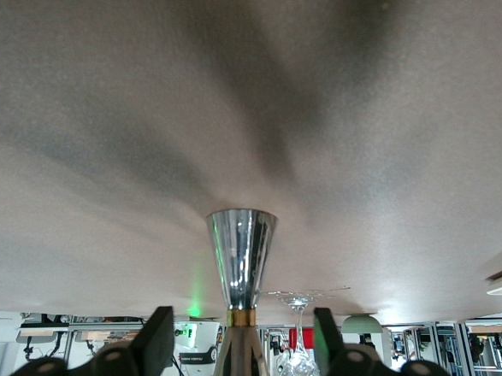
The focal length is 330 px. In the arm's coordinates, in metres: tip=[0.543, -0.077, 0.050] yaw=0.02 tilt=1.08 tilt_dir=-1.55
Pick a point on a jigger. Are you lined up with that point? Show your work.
Jigger: pixel (240, 232)
Where the gripper would land if it went straight down: (242, 332)
Offset right in the picture ~ 0.000 m
Offset up in the picture ~ 0.012 m
Picture right, in the arm's axes = (cos(yaw), sin(yaw)) = (cos(0.02), sin(0.02)) = (1.000, 0.020)
Picture up, in the arm's axes = (-sin(yaw), cos(yaw)) = (-0.020, 1.000)
Move = offset right * picture right + offset up * picture up = 0.000 * (1.000, 0.020) + 0.012 * (-0.020, 1.000) = (0.000, 0.012) m
New position = tip + move = (0.543, -0.077) + (0.000, 0.012) = (0.543, -0.065) m
Length of the move = sqrt(0.000**2 + 0.012**2) = 0.012 m
Lined up (within 0.02 m)? 0.012 < 0.02, so yes
